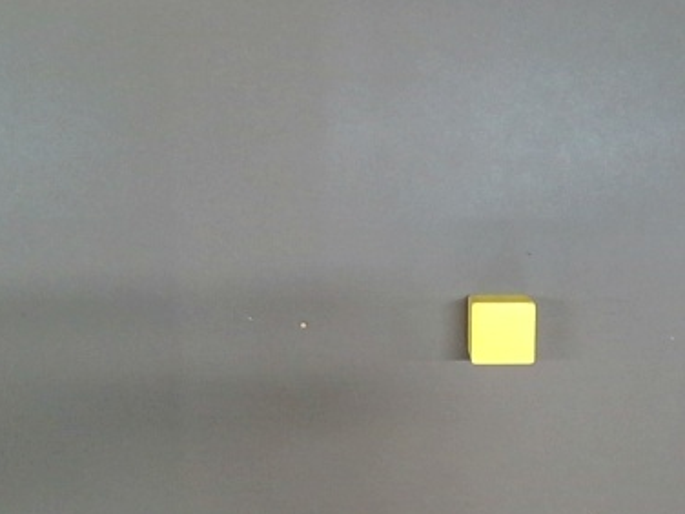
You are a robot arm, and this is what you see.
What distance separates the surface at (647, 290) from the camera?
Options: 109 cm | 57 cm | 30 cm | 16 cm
57 cm
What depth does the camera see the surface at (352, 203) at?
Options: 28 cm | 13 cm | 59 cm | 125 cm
59 cm
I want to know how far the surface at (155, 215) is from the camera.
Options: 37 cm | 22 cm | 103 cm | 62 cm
62 cm
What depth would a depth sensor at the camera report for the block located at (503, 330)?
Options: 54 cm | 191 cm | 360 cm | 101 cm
54 cm
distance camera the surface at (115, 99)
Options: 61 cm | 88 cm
61 cm
